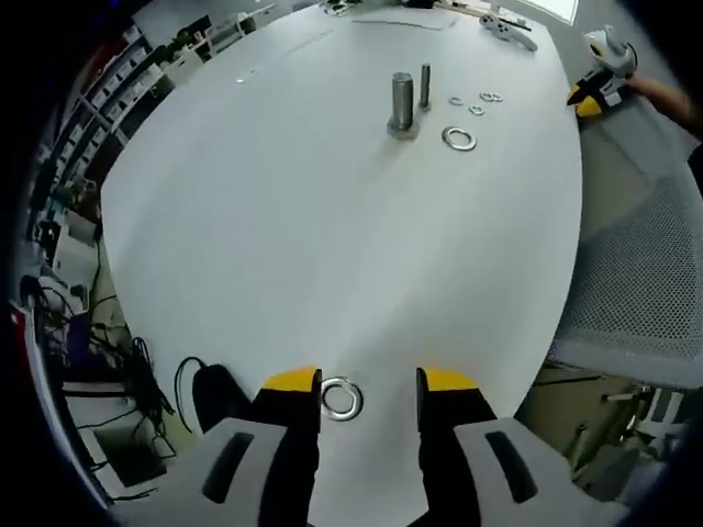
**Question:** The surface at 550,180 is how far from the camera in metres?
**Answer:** 0.176 m

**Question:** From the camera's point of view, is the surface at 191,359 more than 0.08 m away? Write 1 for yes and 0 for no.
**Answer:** 1

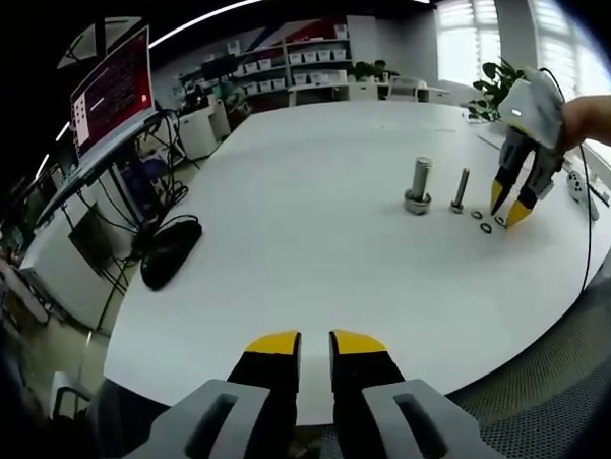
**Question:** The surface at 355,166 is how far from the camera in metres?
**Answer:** 0.357 m

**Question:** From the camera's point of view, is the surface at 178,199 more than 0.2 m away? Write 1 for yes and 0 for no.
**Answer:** 1

